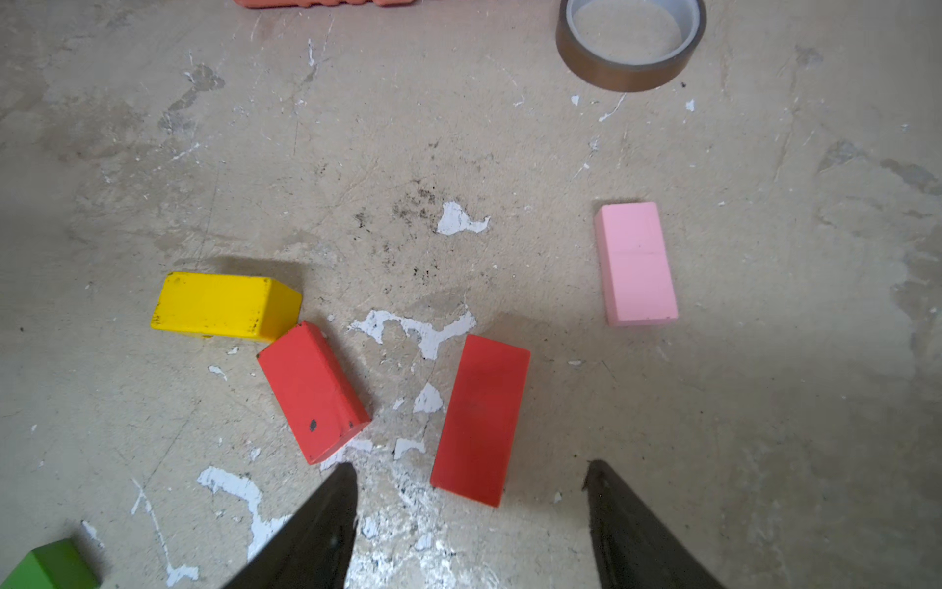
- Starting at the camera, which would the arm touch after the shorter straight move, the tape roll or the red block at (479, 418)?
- the red block
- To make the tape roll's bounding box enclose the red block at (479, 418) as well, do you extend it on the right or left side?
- left
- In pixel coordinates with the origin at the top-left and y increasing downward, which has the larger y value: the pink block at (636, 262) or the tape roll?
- the pink block
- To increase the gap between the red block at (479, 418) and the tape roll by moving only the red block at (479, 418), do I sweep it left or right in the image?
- left
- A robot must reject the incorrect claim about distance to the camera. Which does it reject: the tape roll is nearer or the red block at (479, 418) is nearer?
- the tape roll is nearer
